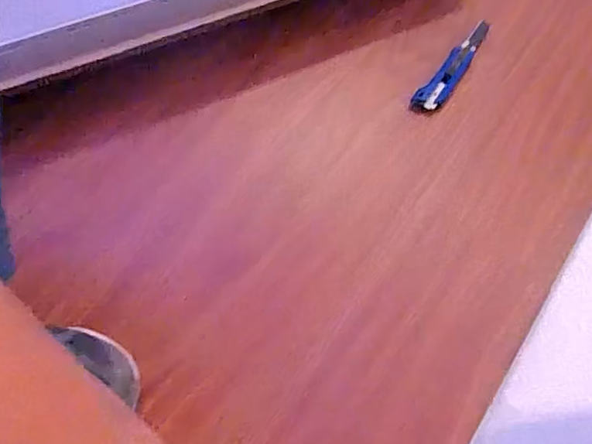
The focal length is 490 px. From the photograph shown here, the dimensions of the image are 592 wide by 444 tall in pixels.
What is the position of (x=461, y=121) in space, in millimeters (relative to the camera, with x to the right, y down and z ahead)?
(227, -139, 676)

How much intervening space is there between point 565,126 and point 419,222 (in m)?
0.276

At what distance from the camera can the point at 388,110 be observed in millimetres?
676

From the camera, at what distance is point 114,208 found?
0.620 m

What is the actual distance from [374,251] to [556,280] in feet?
0.693

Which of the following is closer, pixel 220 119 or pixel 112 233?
pixel 112 233

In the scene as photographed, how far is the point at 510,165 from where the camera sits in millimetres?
653

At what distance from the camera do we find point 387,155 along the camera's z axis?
650 mm

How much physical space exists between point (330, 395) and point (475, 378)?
0.153 metres

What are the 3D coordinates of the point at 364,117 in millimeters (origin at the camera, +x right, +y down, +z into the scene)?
(94, -142, 671)

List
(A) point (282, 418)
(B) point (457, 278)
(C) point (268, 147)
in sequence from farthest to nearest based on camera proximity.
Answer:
(C) point (268, 147)
(B) point (457, 278)
(A) point (282, 418)

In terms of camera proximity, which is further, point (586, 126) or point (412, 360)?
point (586, 126)

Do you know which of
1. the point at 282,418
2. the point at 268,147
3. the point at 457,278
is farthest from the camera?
the point at 268,147

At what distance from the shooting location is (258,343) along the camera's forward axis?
54.6cm

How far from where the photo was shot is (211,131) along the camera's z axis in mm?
674

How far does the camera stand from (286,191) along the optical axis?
2.088 feet

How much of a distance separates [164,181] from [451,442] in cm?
45.3

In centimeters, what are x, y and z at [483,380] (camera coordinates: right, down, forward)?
(19.5, 16.4, 51.2)

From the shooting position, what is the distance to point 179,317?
1.826 ft

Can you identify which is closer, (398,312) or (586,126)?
(398,312)

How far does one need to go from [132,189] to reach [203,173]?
0.305ft

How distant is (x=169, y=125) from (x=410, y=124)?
0.330 meters

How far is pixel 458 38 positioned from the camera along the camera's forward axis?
2.368 ft
